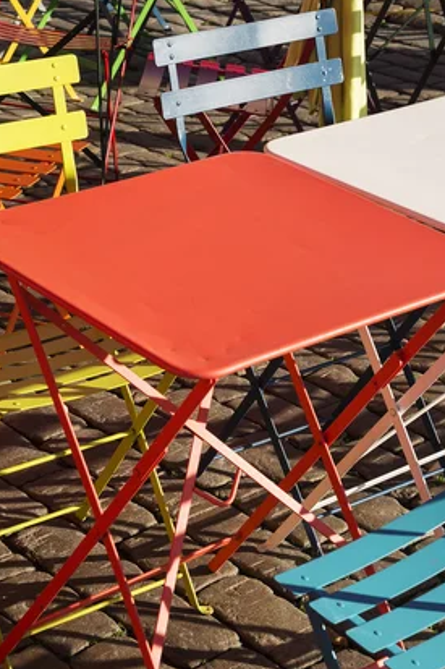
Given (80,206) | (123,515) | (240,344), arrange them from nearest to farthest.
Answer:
(240,344) < (80,206) < (123,515)

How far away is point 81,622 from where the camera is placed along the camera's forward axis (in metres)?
4.43

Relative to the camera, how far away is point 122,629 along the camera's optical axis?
4.40 meters

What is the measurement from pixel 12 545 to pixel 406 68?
5.00 m

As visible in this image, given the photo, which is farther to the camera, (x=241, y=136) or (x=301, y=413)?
(x=241, y=136)

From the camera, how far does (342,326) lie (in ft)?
11.4

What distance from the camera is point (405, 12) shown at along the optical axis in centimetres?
985

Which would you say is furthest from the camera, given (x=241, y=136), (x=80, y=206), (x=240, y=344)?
(x=241, y=136)

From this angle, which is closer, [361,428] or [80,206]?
[80,206]

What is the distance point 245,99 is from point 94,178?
8.57 ft

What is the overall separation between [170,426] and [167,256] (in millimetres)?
500

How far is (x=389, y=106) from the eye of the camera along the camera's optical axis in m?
8.30

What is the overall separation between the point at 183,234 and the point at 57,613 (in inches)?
43.6

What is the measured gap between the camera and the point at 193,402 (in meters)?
3.50

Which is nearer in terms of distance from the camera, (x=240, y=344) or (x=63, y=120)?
(x=240, y=344)

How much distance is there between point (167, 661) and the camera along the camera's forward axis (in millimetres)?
4272

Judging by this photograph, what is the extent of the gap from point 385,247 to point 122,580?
105 centimetres

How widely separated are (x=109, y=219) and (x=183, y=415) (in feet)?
2.51

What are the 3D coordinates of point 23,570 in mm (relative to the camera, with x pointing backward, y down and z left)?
(-4660, 694, 584)

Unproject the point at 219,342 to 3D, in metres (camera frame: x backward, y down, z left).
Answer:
(-3.41, 0.02, 0.01)

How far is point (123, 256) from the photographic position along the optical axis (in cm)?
389

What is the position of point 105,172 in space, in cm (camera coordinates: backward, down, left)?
(-721, -74, 53)

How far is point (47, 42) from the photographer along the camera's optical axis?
7269mm
